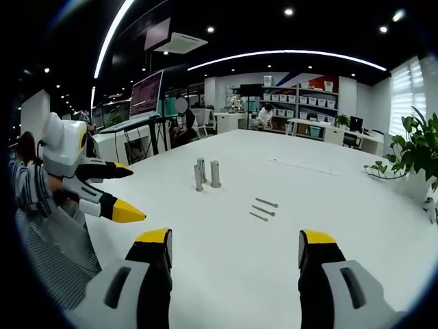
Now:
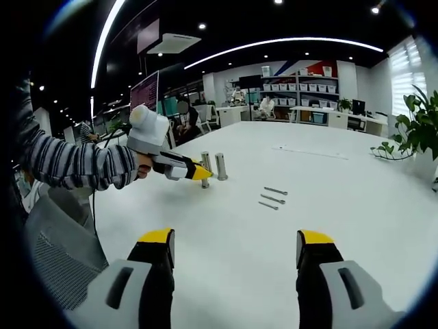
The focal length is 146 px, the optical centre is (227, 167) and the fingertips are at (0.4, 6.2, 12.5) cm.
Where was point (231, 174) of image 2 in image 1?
[224, 183]
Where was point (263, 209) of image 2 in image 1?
[254, 220]
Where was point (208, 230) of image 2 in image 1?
[201, 235]
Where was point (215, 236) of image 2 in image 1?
[207, 242]
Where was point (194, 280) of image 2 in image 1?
[187, 282]
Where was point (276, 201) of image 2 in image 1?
[266, 213]
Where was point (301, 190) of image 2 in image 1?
[291, 204]
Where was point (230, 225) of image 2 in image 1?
[222, 233]
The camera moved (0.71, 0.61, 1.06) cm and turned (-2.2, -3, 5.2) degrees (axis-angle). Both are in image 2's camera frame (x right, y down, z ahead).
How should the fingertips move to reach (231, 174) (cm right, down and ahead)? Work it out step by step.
Same point in image 1: (224, 183)
Lens distortion: small
Corrected for the turn = (224, 183) rotated by (2.2, 3, -5.2) degrees = (233, 177)
Parallax in y = 177 - 174 = 3 px, too small to triangulate
Depth ≈ 37.3 cm
Right of the camera = (x - centre x) · depth / focal length = (231 - 227) · 37.3 / 146 = 1.0 cm
Down from the camera = (y - centre y) · depth / focal length = (174 - 167) · 37.3 / 146 = 1.8 cm
Offset = (right, down, depth) - fingertips = (1.0, 1.8, 37.3) - (0.4, 6.2, 12.5) = (0.6, -4.4, 24.8) cm
Between the fingers? no
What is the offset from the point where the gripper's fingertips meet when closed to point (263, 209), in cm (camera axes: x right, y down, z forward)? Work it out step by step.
Same point in image 1: (254, 220)
Lens distortion: small
Corrected for the turn = (254, 220) rotated by (2.2, 3, -5.2) degrees = (266, 211)
Parallax in x = 266 - 263 = 3 px, too small to triangulate
Depth ≈ 24.3 cm
Right of the camera ≈ 6.3 cm
Down from the camera ≈ 7.3 cm
Offset = (right, down, depth) - fingertips = (6.3, 7.3, 24.3) - (0.4, 6.2, 12.5) = (5.9, 1.1, 11.8) cm
Between the fingers? no
